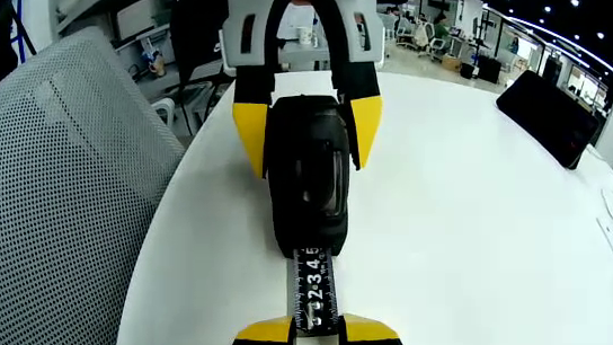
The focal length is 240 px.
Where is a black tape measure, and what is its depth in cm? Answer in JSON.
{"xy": [314, 299], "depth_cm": 12.2}
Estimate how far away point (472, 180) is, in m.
0.209
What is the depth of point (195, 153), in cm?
24.6
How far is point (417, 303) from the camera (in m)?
0.131
